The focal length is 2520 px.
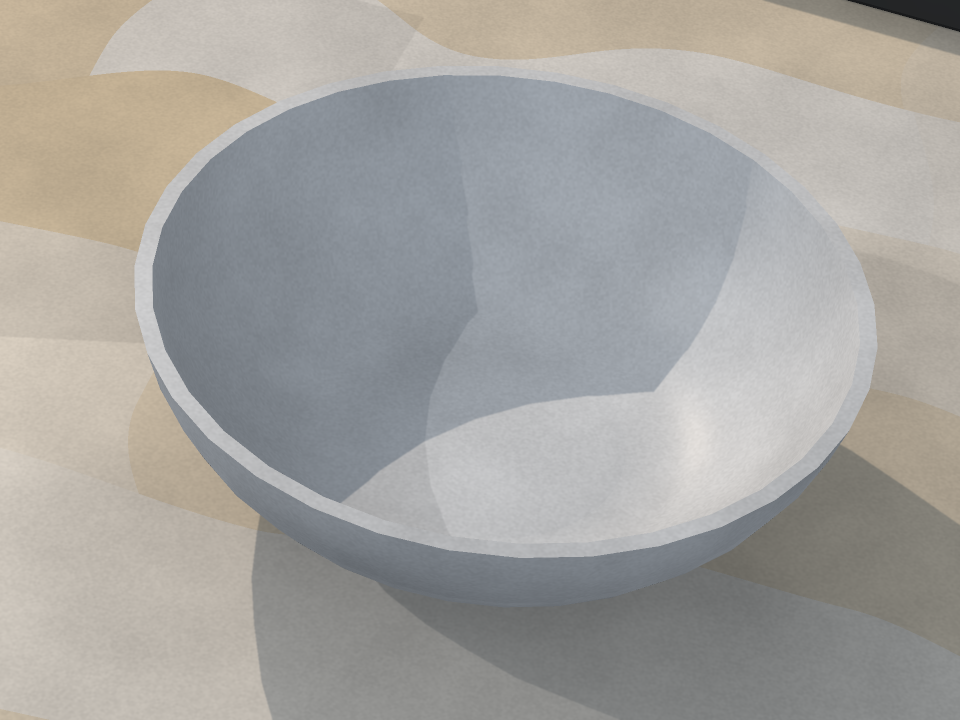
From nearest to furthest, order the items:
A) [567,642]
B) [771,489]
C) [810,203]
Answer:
[771,489]
[567,642]
[810,203]

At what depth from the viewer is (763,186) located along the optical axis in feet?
1.523

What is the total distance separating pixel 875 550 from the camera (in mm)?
451

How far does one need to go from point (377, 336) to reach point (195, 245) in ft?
0.142

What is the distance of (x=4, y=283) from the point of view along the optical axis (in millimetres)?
483

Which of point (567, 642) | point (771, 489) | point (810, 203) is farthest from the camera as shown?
point (810, 203)

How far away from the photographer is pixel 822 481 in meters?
0.463

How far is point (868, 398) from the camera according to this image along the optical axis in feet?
1.577

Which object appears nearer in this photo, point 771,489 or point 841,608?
point 771,489

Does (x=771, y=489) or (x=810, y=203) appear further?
(x=810, y=203)

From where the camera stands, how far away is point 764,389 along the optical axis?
0.455 metres

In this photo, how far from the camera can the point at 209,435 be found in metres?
0.400

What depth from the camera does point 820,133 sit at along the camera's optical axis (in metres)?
0.542

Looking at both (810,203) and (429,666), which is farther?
(810,203)

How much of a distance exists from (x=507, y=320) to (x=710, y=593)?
0.073 meters

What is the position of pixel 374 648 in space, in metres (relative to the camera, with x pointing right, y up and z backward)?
(-0.018, -0.048, -0.424)

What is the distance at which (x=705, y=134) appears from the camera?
471 mm

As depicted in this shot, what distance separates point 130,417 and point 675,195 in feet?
0.362

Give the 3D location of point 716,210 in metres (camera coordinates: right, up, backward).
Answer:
(0.044, 0.028, -0.473)

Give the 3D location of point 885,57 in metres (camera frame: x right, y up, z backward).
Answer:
(0.091, 0.068, -0.565)

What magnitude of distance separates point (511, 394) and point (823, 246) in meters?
0.064

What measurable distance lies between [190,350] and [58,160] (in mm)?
90

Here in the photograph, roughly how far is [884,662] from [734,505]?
0.172 ft
